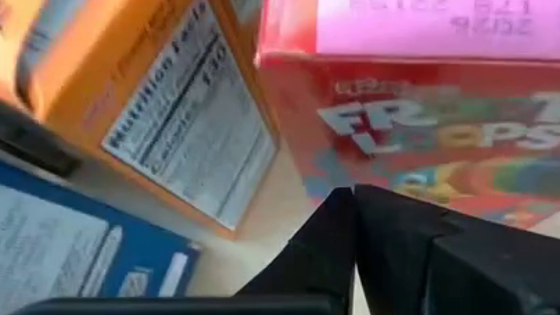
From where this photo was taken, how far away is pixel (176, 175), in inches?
Pixel (176, 175) sits about 4.4 inches away.
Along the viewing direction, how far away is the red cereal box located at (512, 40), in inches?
About 2.5 inches.
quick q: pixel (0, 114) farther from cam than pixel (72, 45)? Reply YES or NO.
YES.
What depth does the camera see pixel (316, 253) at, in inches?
2.7 inches from the camera.
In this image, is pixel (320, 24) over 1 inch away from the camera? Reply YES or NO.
YES.
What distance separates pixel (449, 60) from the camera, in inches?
It's 2.5 inches away.
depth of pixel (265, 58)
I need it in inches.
Close to 2.7 inches.
